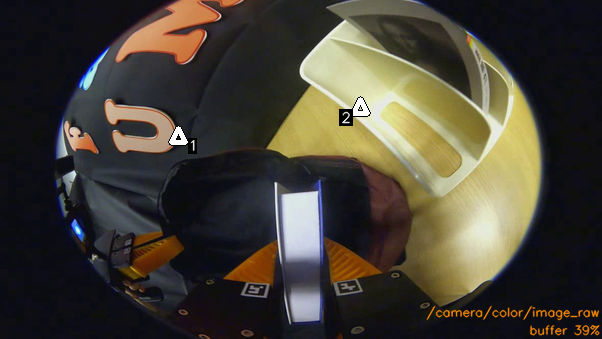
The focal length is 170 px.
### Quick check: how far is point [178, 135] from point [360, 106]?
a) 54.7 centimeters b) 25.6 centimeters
a

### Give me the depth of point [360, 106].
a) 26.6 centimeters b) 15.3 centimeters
a

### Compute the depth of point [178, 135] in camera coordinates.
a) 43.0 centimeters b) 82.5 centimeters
a

